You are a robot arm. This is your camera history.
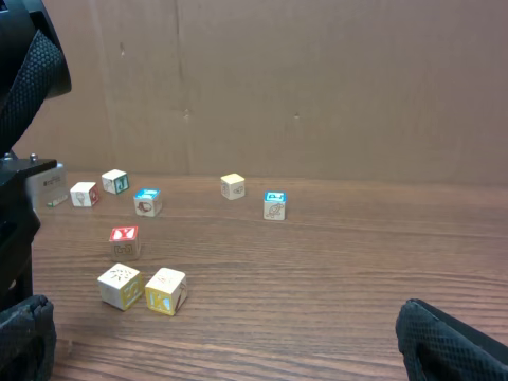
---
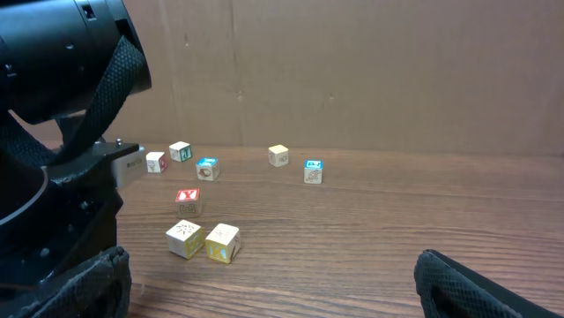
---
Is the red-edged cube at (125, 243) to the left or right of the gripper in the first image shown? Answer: Left.
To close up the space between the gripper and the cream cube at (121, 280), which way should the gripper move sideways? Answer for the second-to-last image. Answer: Left.
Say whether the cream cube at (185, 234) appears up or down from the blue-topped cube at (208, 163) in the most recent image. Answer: Down.
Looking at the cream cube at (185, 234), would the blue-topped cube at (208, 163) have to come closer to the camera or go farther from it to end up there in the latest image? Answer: Closer.
